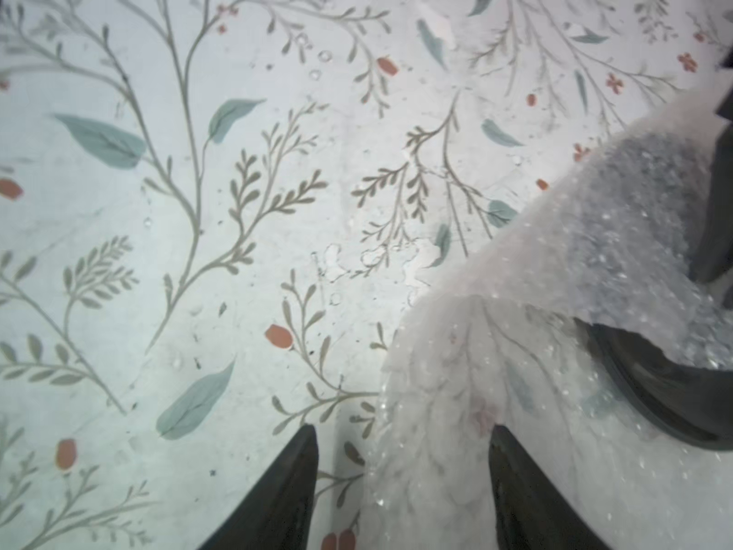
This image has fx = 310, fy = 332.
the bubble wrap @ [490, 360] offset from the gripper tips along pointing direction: 5 centimetres.
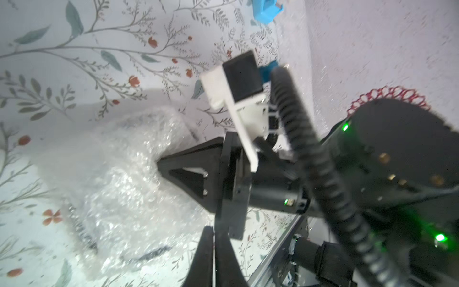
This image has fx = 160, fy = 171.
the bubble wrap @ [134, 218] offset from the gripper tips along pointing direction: 5 centimetres.
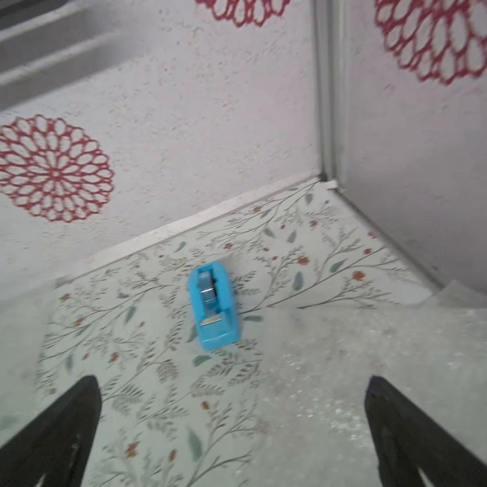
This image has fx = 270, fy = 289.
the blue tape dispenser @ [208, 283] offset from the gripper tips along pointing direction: 22 centimetres.
